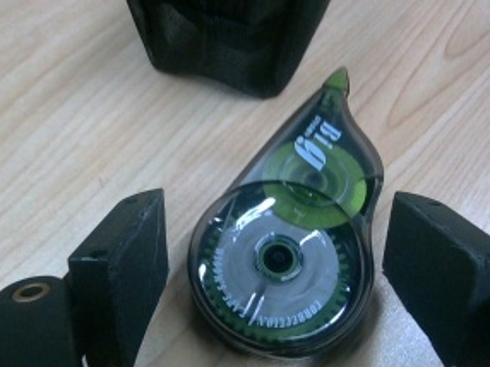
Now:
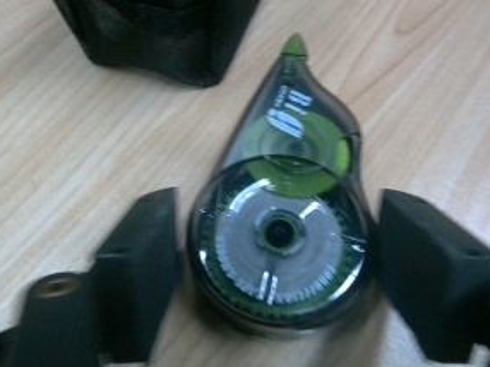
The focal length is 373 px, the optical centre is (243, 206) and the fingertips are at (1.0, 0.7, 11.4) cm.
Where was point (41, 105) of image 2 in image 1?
[107, 107]
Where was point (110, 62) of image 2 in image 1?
[172, 69]
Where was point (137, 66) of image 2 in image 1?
[199, 74]
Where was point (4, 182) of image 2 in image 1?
[73, 178]
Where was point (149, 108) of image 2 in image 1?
[210, 115]
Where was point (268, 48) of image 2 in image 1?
[321, 65]
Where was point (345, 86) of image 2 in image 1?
[397, 104]
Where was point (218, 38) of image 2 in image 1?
[285, 52]
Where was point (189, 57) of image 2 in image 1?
[251, 68]
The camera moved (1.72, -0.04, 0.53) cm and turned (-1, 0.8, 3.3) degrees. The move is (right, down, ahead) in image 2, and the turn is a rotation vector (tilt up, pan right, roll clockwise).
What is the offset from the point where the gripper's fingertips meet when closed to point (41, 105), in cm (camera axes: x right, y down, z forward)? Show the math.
In image 1: (107, 107)
Lens distortion: small
Without the rotation = (107, 107) rotated by (1, -0.8, -3.3) degrees = (95, 108)
Parallax in x = 95 - 41 = 54 px
Pixels from centre = 95 - 243 = -148 px
Depth = (focal length × move right - pixels from centre × move ahead) / parallax = (373 × 1.72 - (-148) × 0.53) / 54 = (641.56 - (-78.44)) / 54 = 720 / 54 = 13.3 cm
Right of the camera = (x - centre x) × depth / focal length = (41 - 243) × 13.3 / 373 = -7.2 cm
Down from the camera = (y - centre y) × depth / focal length = (105 - 206) × 13.3 / 373 = -3.6 cm
From the fingertips = (right, down, depth) - fingertips = (-7.2, -3.6, 13.3) - (1.0, 0.7, 11.4) = (-8.2, -4.3, 1.9) cm
Is that point where the fingertips would close? no
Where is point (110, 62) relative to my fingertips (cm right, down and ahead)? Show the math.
In image 1: (172, 69)
Lens distortion: small
Without the rotation = (172, 69) rotated by (1, -0.8, -3.3) degrees = (158, 66)
Parallax in x = 158 - 110 = 48 px
Pixels from centre = 158 - 243 = -85 px
Depth = (focal length × move right - pixels from centre × move ahead) / parallax = (373 × 1.72 - (-85) × 0.53) / 48 = (641.56 - (-45.05)) / 48 = 686.61 / 48 = 14.3 cm
Right of the camera = (x - centre x) × depth / focal length = (110 - 243) × 14.3 / 373 = -5.1 cm
Down from the camera = (y - centre y) × depth / focal length = (62 - 206) × 14.3 / 373 = -5.5 cm
From the fingertips = (right, down, depth) - fingertips = (-5.1, -5.5, 14.3) - (1.0, 0.7, 11.4) = (-6.1, -6.2, 2.9) cm
Is that point where the fingertips would close? no
